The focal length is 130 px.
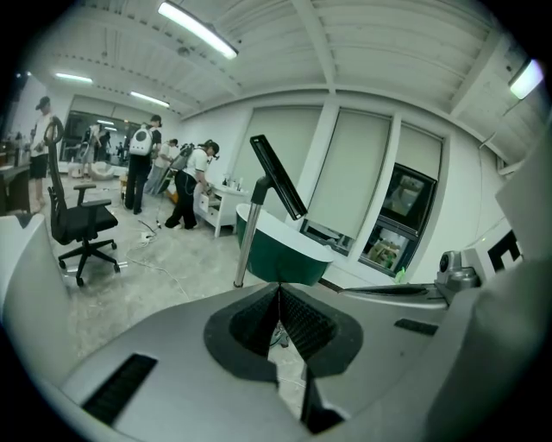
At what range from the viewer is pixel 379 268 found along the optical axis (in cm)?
151.6

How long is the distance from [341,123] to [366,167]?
0.77 metres

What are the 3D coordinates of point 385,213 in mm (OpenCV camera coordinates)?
(1438, -71, 1446)

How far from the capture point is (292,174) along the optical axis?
6.470 feet

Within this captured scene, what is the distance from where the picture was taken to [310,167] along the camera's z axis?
1.71m

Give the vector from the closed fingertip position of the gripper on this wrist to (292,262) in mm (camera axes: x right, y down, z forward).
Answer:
(136, 359, 1102)

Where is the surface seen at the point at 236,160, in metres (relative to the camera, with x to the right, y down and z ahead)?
(-0.847, -1.219, 2.500)

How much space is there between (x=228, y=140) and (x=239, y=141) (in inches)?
11.69

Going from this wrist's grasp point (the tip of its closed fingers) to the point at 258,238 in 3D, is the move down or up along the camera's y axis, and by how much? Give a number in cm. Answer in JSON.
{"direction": "down", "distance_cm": 14.0}

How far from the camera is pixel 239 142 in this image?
93.65 inches

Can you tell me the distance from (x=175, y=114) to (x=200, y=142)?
2.13 m

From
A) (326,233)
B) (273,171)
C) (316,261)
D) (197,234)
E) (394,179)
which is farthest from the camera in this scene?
(326,233)

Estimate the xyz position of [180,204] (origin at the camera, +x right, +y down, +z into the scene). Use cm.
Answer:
(-141.6, -21.7, 164.5)

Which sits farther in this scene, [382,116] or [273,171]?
[382,116]

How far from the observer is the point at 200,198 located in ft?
5.82

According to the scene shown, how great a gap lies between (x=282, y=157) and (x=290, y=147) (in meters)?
0.21

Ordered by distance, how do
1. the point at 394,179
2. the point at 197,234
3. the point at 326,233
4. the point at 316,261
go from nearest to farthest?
the point at 316,261, the point at 394,179, the point at 197,234, the point at 326,233

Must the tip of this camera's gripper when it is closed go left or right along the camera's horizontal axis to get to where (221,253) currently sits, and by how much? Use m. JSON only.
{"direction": "left", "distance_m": 0.740}

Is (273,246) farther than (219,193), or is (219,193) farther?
(219,193)

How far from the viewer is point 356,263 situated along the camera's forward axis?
4.816ft

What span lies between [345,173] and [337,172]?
11.0 cm

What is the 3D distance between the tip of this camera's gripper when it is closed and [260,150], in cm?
34.2

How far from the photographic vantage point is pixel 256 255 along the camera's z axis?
1325 mm

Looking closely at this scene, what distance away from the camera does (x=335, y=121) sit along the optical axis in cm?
160.0

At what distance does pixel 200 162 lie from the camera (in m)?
1.50

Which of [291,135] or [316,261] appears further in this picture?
[291,135]

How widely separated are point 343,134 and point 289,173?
102.2 cm
